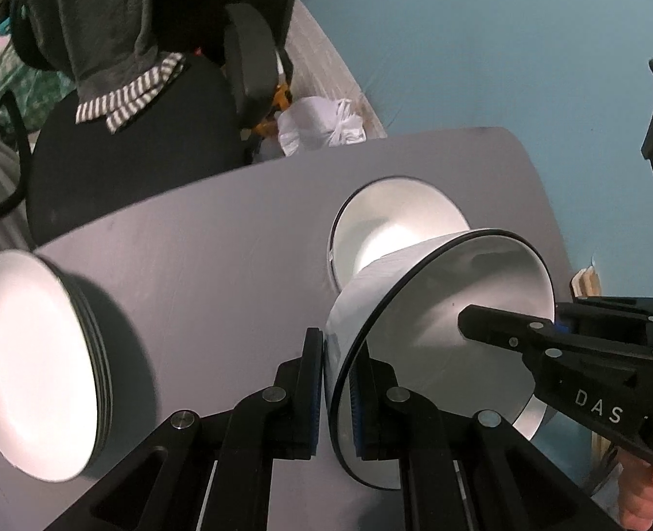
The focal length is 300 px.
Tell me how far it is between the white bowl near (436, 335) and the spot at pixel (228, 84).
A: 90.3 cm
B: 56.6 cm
B

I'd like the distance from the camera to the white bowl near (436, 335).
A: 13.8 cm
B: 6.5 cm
A

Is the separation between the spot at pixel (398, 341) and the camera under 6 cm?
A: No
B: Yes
A

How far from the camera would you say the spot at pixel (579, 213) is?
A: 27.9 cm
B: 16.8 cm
A

